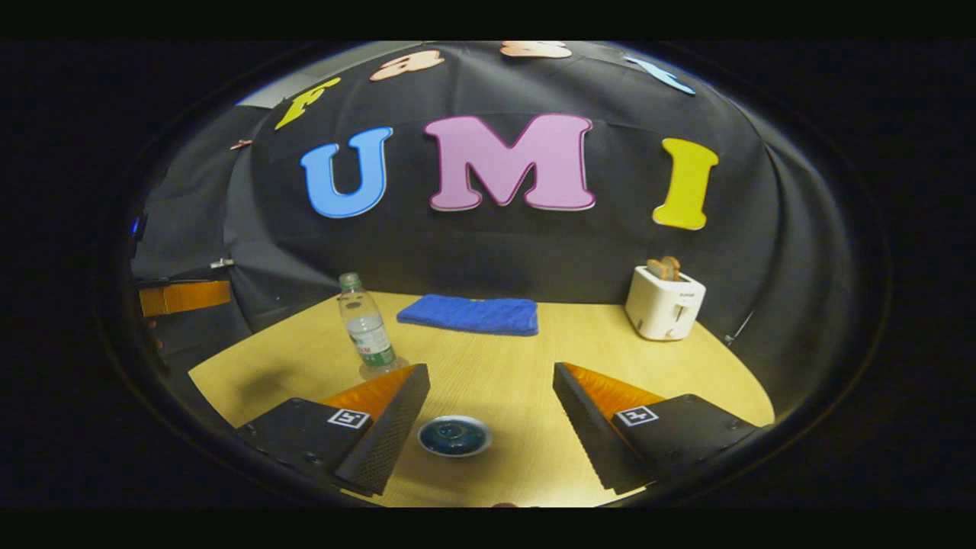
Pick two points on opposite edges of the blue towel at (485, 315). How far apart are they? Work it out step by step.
Actual span ≈ 34.0 cm
Edges: (402, 311), (536, 318)
Span in pixels = sqrt((536 - 402)^2 + (318 - 311)^2) = 134 px
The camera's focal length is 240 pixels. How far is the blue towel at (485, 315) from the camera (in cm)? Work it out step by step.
Depth = focal length * actual span / span in pixels = 240 * 34.0 / 134 = 60.9 cm
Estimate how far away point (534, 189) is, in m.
0.523
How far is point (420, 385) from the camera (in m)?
0.131
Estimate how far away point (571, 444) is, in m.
0.240
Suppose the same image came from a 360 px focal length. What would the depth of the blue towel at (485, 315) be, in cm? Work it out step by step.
Depth = focal length * actual span / span in pixels = 360 * 34.0 / 134 = 91.3 cm
